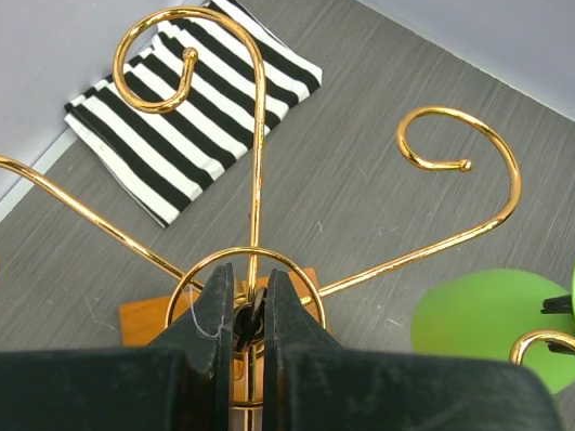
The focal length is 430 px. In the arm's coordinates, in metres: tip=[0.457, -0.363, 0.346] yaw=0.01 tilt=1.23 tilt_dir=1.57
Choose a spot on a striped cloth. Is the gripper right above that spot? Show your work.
Striped cloth: at (166, 157)
Going straight down, the gripper lands at: (239, 349)
Error right in the picture ≈ -0.094 m
Error up in the picture ≈ 0.219 m
Picture right, in the arm's axes = (cos(yaw), sin(yaw)) = (cos(0.01), sin(0.01)) = (1.000, 0.010)
Picture up, in the arm's axes = (-sin(yaw), cos(yaw)) = (-0.010, 1.000)
Move = error right * picture right + error up * picture up = -0.094 * (1.000, 0.010) + 0.219 * (-0.010, 1.000) = (-0.096, 0.218) m
New position = tip + move = (0.457, -0.363) + (-0.096, 0.218) = (0.361, -0.145) m
Distance to move = sqrt((-0.096)^2 + 0.218^2) = 0.238 m
Lined up (within 0.02 m)? 0.238 >= 0.02, so no
